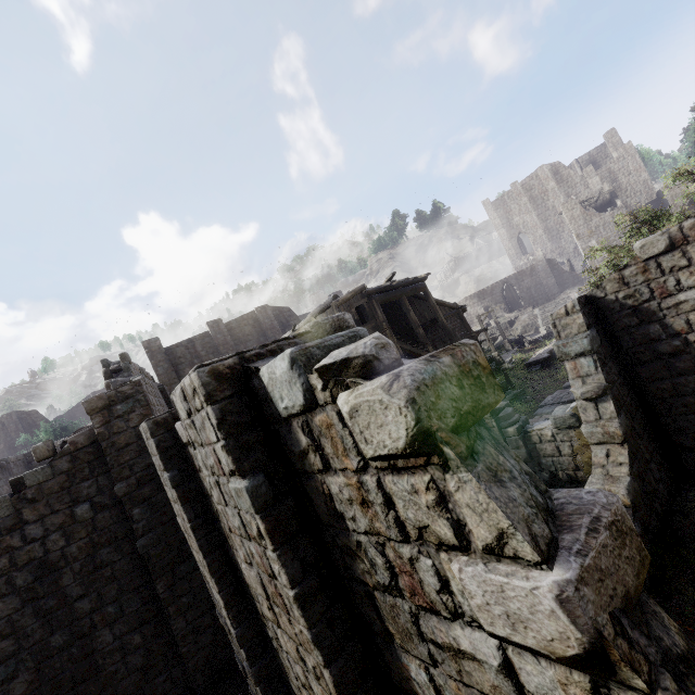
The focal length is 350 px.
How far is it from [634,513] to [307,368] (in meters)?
8.01

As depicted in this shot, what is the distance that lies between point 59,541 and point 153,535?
2051 millimetres

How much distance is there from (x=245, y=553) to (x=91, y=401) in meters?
7.36

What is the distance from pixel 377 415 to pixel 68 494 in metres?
9.99

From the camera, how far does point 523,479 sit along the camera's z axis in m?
1.90

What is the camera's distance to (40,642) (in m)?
7.75

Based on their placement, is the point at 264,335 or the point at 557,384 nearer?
the point at 557,384

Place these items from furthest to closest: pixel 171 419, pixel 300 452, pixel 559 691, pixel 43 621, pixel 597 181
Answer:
pixel 597 181 → pixel 43 621 → pixel 171 419 → pixel 300 452 → pixel 559 691

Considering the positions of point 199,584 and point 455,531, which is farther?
point 199,584

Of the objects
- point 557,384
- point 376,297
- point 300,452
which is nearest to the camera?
point 300,452

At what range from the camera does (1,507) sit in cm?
793

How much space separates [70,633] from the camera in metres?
7.95

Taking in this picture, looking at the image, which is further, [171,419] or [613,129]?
[613,129]

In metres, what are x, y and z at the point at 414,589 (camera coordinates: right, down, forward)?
(0.43, 1.55, 2.23)

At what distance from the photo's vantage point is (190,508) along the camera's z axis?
6.28 m

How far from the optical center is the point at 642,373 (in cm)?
874

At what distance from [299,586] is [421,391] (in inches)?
87.6

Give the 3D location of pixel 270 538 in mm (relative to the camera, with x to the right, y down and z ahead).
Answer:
(-636, 1583, 2887)

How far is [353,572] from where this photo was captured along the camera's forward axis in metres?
2.80

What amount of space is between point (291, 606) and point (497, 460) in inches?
91.3

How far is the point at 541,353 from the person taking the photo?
26.9 meters

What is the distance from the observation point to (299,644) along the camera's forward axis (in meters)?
3.15

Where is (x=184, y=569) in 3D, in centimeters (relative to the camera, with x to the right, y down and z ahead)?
(-408, 554, 867)
